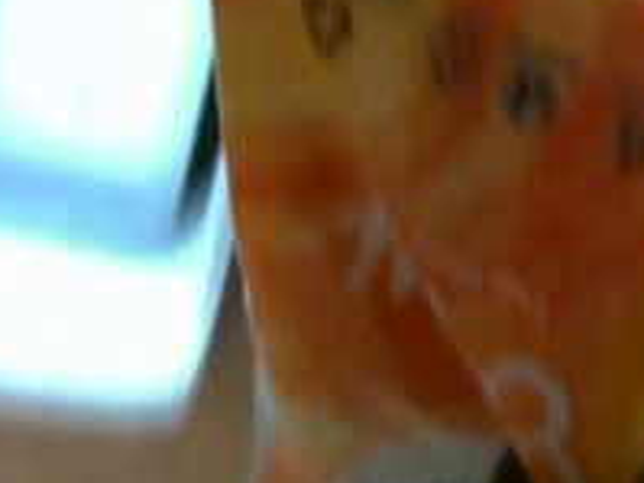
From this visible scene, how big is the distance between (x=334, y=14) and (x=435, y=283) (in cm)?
2.3

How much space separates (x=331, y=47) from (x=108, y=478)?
0.23 meters

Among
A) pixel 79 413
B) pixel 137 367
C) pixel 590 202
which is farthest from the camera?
pixel 79 413

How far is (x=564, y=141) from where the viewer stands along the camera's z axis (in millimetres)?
79

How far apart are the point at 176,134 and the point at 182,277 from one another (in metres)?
0.03

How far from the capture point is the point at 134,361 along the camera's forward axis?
0.853 ft

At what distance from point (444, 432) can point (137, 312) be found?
16.1 centimetres

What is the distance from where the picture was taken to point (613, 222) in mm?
78

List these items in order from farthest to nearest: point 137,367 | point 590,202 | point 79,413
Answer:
point 79,413
point 137,367
point 590,202

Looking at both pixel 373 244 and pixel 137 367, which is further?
pixel 137 367

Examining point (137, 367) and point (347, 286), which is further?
point (137, 367)

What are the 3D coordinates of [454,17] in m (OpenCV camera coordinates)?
(0.010, -0.018, 0.082)

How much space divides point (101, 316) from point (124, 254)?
0.56 inches

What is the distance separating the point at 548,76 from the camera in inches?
3.10

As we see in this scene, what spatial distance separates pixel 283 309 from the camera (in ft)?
0.33

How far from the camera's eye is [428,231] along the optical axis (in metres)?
0.09

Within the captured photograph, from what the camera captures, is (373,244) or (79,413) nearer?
(373,244)

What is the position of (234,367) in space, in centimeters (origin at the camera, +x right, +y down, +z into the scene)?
(-2.2, 3.5, 31.2)

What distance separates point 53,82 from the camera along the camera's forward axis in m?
0.25

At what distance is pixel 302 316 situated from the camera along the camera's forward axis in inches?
3.91

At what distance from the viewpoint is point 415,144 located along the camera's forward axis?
8.5 centimetres

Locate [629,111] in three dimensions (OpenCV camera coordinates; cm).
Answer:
(2.3, -1.0, 7.6)
